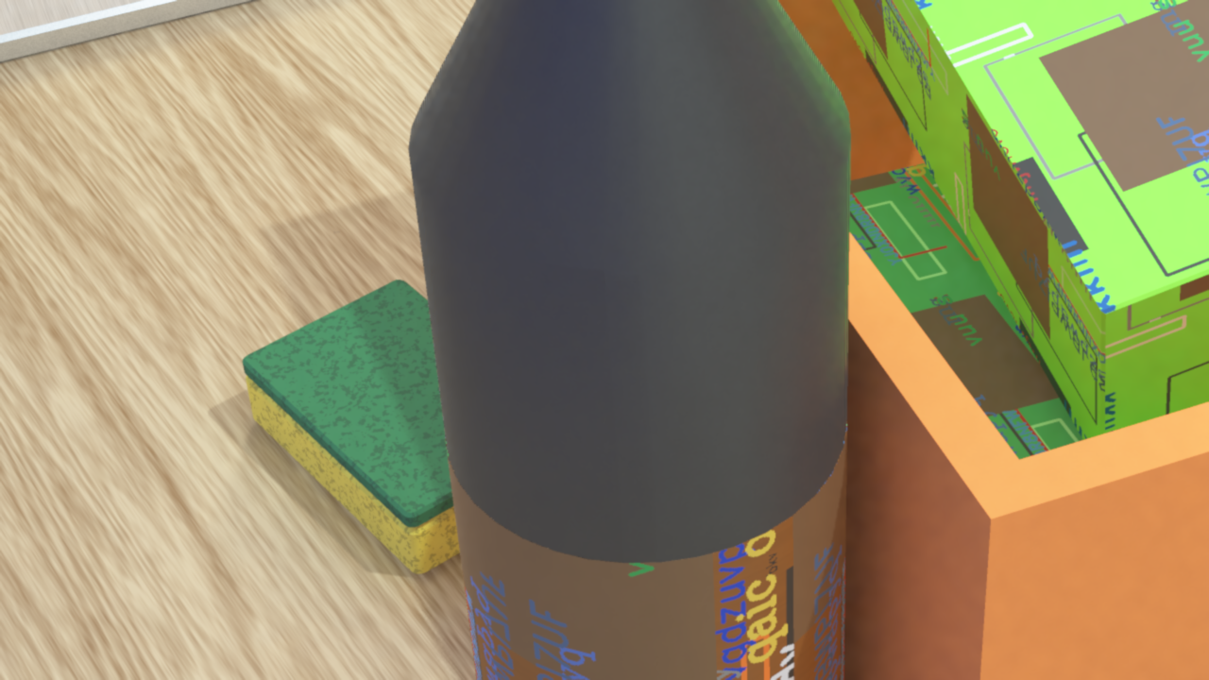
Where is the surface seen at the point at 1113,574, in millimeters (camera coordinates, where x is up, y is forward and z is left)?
(-49, 516, -106)

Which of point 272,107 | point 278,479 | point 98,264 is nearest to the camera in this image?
point 278,479

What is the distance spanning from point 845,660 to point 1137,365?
10.2 cm

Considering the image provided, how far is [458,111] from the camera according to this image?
47.0 centimetres

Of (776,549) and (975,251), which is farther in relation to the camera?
(975,251)

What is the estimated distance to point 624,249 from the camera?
0.46m

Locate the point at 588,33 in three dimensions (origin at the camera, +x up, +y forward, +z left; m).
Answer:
(0.056, 0.449, 0.003)

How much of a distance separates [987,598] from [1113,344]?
10.7 centimetres

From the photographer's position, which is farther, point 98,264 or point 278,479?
point 98,264

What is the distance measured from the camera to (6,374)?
0.81 m

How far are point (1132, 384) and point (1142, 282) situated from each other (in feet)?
0.12

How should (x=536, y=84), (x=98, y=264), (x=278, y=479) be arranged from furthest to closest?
(x=98, y=264) > (x=278, y=479) > (x=536, y=84)

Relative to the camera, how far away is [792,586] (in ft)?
1.74

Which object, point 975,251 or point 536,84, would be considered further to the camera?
point 975,251

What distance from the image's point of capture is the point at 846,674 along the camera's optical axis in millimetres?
613

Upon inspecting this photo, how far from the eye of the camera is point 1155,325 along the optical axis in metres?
0.59

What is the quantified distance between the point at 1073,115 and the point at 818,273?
154mm

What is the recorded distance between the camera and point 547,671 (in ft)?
1.77

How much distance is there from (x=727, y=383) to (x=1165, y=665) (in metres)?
0.13

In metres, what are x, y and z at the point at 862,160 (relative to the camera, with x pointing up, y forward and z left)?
(0.059, 0.813, -0.085)

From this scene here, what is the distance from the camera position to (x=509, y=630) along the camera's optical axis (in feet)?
1.77

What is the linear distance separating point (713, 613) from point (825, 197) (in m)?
0.10

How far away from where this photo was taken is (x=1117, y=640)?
531 millimetres
